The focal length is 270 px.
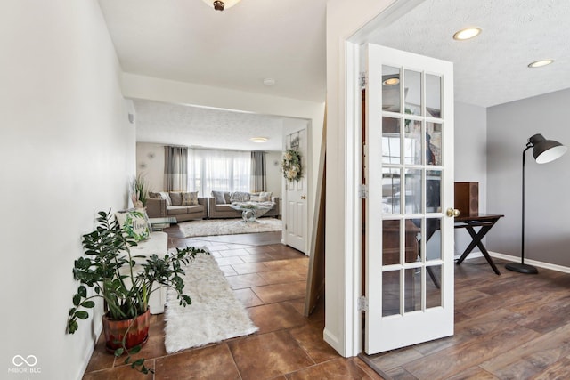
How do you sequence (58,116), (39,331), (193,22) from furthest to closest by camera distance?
(193,22) → (58,116) → (39,331)

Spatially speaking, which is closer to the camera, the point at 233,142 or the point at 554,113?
the point at 554,113

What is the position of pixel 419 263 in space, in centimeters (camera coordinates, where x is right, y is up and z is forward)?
(92, -51, 188)

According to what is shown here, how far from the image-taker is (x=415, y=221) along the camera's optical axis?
1892mm

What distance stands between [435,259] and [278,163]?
9037mm

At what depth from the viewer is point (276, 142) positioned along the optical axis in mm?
8523

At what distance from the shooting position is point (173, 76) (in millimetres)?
3213

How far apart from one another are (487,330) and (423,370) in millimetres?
875

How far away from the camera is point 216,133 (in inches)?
273

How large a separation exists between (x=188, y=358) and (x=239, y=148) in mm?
8393

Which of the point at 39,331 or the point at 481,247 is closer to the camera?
the point at 39,331

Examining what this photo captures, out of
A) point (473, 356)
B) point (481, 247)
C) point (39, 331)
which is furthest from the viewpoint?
point (481, 247)

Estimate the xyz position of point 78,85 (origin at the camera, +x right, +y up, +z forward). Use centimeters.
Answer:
(-118, 60, 156)

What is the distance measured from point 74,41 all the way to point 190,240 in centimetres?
454

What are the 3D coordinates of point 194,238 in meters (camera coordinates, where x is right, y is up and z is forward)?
(-1.90, -1.03, 5.72)

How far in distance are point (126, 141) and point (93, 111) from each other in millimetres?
1894

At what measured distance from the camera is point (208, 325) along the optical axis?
212 centimetres

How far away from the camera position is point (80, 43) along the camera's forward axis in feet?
5.20

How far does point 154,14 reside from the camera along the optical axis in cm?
207

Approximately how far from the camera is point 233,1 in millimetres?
1592

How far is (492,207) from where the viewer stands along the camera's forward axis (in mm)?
4250

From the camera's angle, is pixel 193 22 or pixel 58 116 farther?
pixel 193 22

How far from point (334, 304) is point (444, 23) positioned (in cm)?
228
